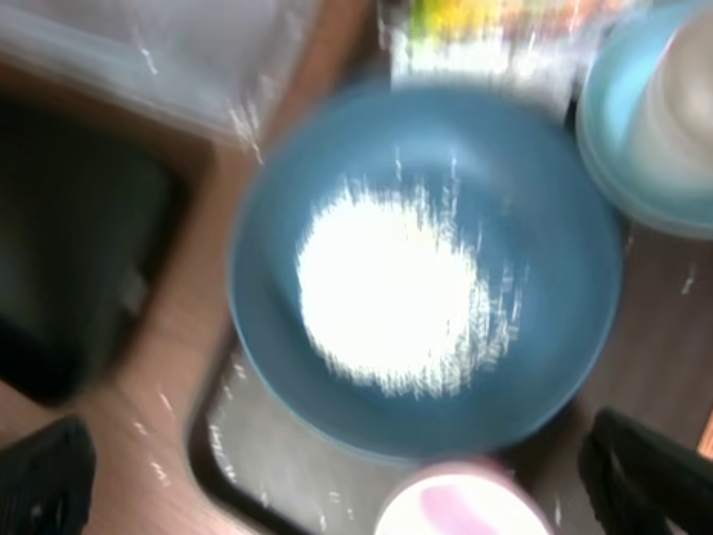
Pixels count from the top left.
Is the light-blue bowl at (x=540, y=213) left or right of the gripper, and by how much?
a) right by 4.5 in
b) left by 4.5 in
a
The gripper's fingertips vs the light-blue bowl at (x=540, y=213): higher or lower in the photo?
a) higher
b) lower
b
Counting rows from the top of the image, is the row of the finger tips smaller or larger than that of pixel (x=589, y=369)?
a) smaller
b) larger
b
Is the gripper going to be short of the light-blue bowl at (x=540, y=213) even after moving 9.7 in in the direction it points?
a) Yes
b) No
b
